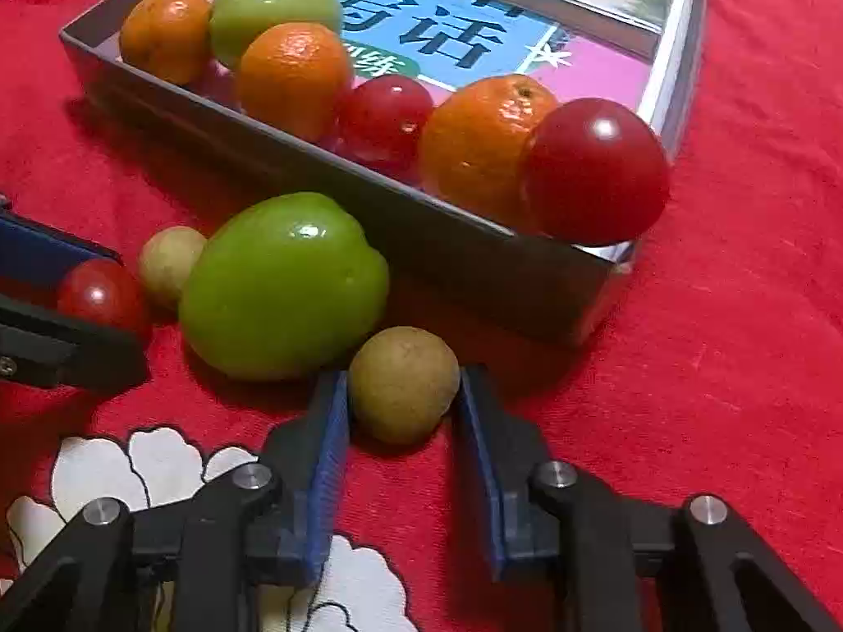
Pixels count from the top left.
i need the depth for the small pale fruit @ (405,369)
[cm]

Roughly 10.6 cm from the viewpoint.

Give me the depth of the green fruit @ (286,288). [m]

Around 0.105 m.

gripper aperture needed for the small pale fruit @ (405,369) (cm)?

I'd put it at 2.4 cm.

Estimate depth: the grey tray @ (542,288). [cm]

Maybe 10.8 cm.

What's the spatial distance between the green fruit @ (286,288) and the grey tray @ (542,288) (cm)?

Roughly 5.5 cm in a straight line.

